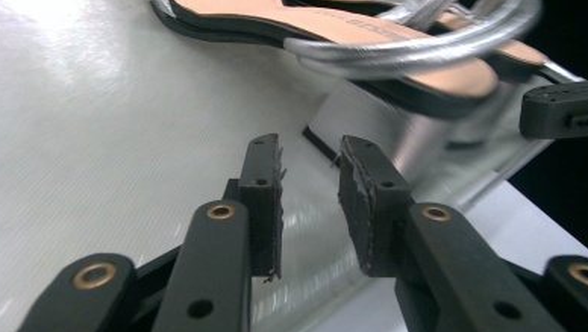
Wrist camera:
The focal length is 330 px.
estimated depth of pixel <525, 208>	46.7 cm.
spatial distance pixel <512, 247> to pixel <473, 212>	5.9 cm.
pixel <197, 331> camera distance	4.8 cm.
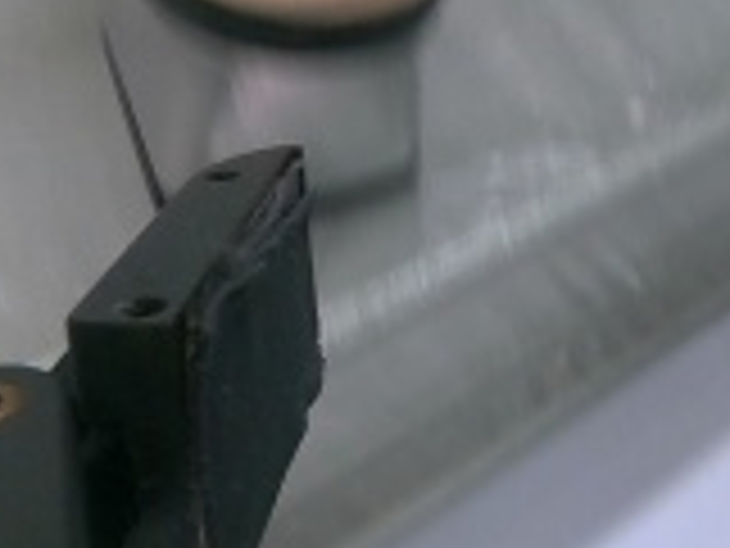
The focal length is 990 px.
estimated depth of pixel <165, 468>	8.1 cm.
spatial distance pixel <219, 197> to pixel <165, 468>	2.7 cm.
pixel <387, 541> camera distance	34.3 cm.
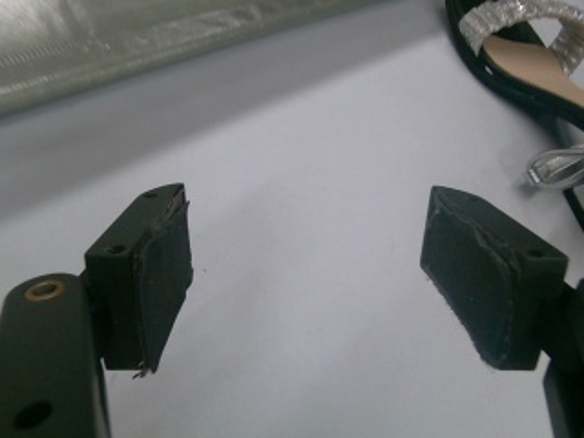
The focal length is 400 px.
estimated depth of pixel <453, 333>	18.9 cm.
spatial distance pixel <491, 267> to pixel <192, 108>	16.4 cm.
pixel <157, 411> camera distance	13.4 cm.
